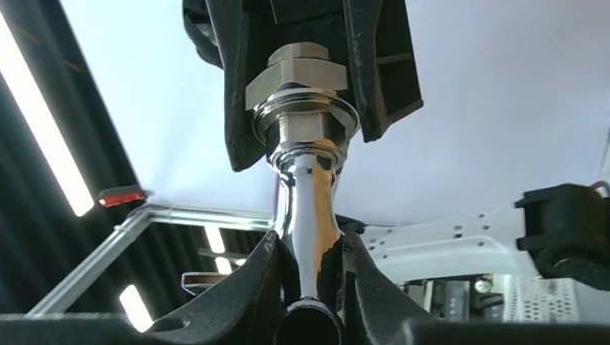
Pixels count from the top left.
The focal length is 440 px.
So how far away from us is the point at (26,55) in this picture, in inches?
89.7 inches

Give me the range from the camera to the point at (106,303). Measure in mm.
2623 millimetres

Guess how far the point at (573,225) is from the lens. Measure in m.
0.369 metres

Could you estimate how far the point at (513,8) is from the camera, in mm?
577 millimetres

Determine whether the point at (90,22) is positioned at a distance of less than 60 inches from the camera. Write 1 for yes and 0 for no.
1

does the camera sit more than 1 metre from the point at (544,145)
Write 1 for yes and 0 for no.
0

